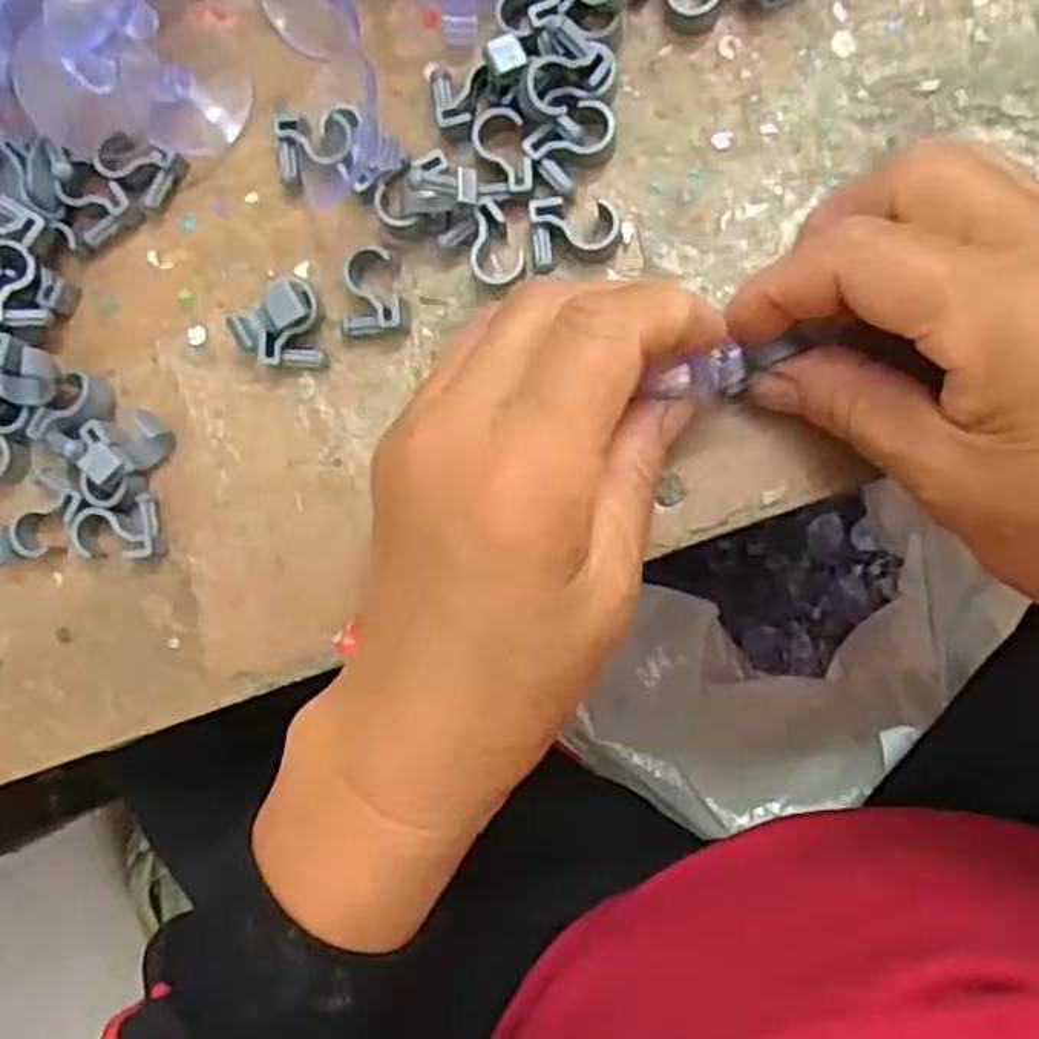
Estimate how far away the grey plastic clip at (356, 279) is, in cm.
27.0
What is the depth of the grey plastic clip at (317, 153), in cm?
27.0
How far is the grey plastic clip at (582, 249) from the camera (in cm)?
26.3
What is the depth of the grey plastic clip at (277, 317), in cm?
26.9
